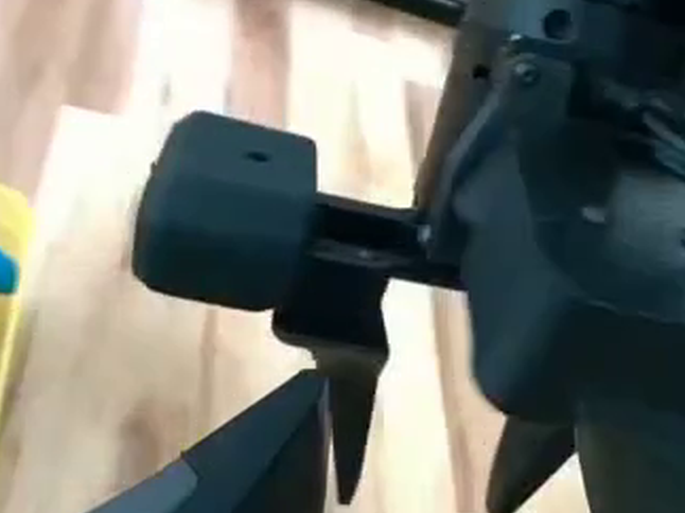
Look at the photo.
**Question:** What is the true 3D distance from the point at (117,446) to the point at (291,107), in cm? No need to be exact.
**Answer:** 26 cm

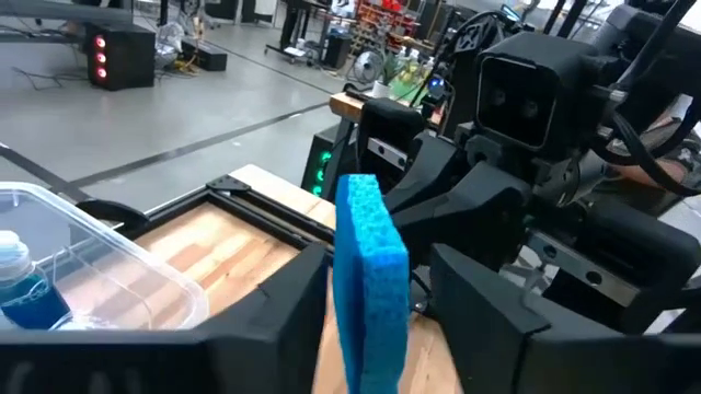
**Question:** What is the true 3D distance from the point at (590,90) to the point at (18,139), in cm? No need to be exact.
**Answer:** 263 cm

